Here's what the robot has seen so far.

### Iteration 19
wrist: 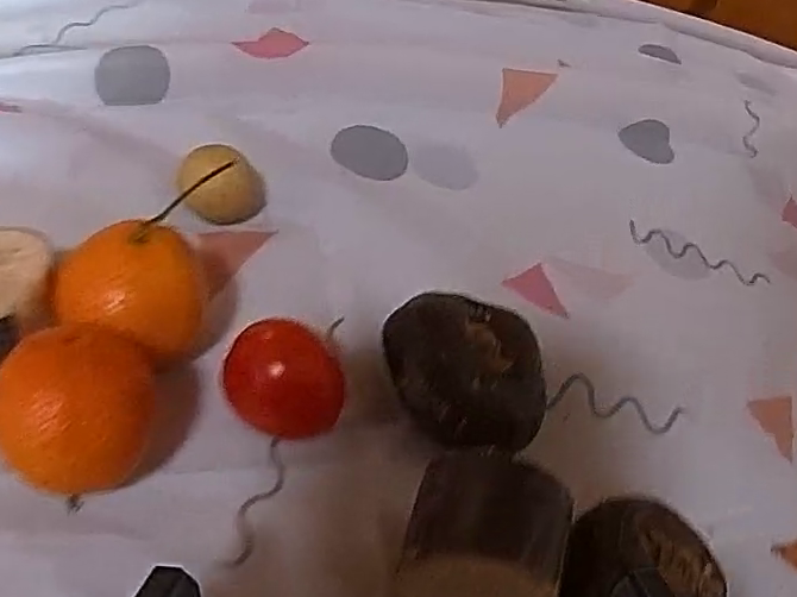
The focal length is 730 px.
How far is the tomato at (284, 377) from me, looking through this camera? 16.8 cm.

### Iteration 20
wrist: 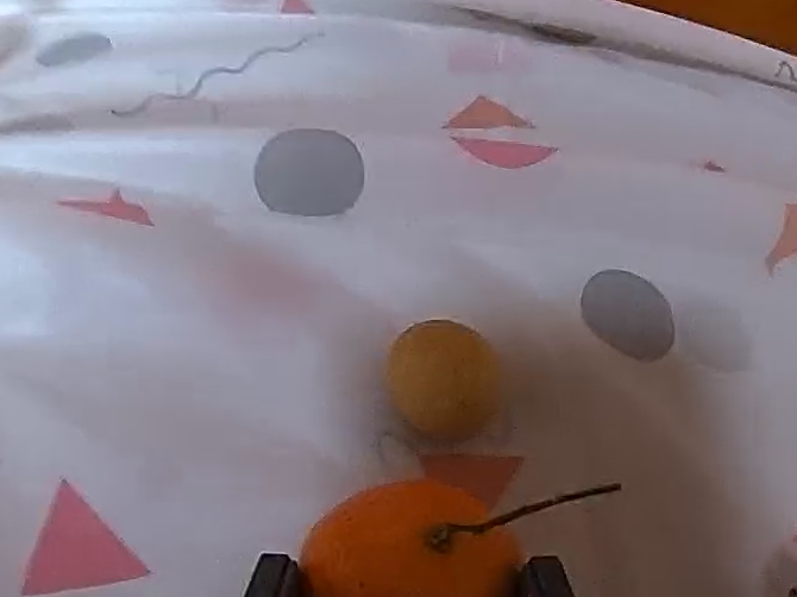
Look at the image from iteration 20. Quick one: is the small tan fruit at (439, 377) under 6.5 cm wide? Yes.
